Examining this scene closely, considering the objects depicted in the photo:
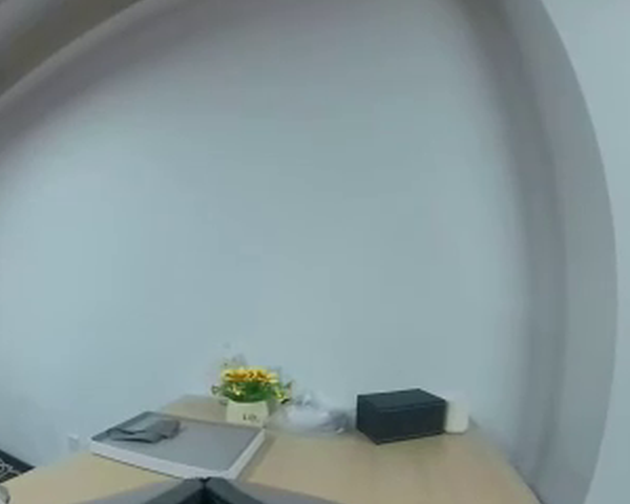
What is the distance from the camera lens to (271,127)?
1149mm

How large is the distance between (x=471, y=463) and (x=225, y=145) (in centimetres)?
121.0

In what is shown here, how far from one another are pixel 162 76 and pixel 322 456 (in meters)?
1.512

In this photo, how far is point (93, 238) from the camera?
1.167 metres

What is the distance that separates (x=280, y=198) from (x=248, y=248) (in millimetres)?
203

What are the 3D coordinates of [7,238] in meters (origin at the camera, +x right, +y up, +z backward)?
(-1.616, 0.172, -1.220)

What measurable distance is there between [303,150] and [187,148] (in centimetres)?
44.3

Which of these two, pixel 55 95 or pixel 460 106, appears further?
pixel 55 95

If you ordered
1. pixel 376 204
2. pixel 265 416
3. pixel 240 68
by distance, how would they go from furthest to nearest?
pixel 240 68
pixel 376 204
pixel 265 416

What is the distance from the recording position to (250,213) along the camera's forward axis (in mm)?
1114

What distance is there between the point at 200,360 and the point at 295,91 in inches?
41.17

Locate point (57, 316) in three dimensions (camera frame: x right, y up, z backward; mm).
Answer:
(-1192, -256, -1146)

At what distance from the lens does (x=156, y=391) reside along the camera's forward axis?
3.482 feet

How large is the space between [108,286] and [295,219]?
0.822m

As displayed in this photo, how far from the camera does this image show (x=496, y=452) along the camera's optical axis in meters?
0.658

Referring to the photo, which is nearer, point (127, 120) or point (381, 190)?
point (381, 190)

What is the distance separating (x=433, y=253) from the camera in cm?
103.6

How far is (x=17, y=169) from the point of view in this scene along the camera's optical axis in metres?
1.264

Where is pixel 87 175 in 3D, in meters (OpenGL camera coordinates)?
(-0.986, 0.400, -1.206)

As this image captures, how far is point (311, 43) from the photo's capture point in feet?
3.868

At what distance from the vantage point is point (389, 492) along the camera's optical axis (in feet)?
1.644

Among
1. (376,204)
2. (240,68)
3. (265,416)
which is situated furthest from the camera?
(240,68)

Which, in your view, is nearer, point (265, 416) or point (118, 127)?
point (265, 416)
